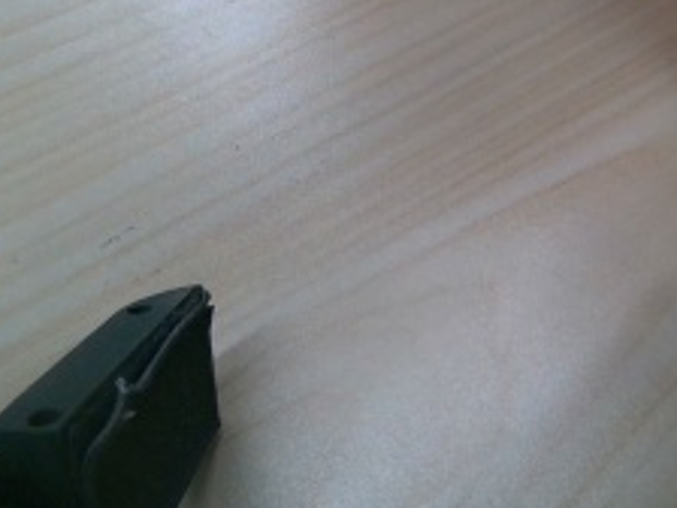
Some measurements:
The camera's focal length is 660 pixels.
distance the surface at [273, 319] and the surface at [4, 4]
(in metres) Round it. 0.11
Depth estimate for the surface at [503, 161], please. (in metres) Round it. 0.13
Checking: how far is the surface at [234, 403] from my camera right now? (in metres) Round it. 0.11
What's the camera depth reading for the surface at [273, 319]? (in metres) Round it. 0.11
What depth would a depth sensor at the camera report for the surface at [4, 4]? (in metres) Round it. 0.16
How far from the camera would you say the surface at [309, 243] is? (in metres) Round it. 0.12
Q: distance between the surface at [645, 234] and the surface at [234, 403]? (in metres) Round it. 0.08
